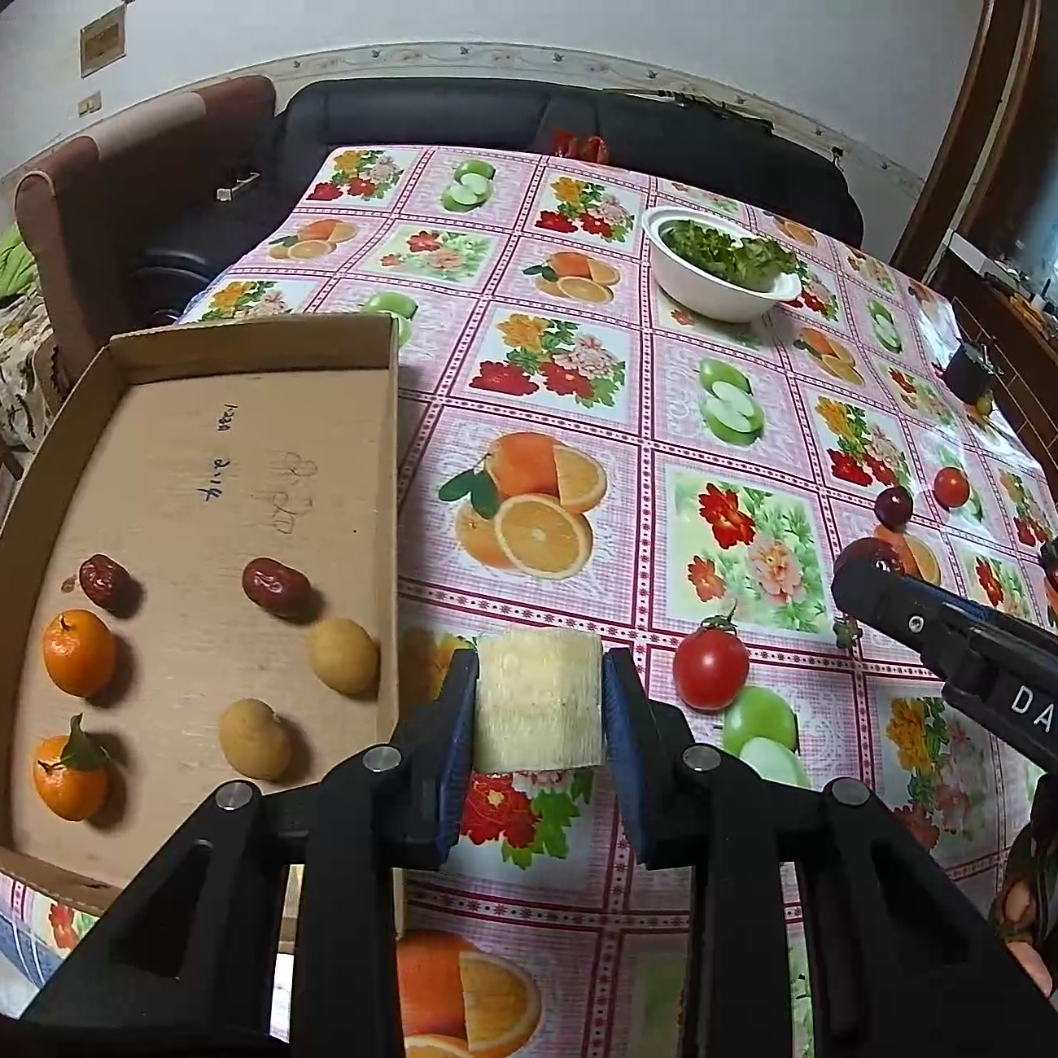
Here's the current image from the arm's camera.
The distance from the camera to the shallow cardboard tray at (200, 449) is 22 cm.
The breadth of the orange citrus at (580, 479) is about 3 cm.
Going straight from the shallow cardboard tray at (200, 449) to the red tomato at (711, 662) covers 27 cm.
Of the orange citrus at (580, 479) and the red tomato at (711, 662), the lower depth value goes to the red tomato.
